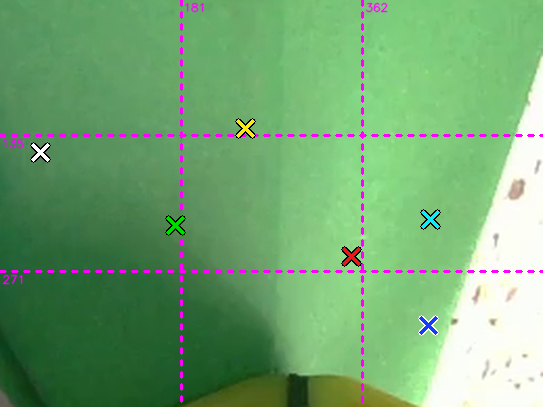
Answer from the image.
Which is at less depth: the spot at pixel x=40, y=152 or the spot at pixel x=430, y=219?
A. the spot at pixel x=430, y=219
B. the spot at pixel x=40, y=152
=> B. the spot at pixel x=40, y=152
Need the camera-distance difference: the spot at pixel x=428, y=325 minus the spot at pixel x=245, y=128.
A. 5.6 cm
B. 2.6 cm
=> B. 2.6 cm
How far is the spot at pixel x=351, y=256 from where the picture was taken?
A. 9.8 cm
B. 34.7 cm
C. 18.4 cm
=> A. 9.8 cm
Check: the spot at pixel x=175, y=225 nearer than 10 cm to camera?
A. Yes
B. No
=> A. Yes
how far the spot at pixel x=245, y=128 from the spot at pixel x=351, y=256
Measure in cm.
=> 2.3 cm
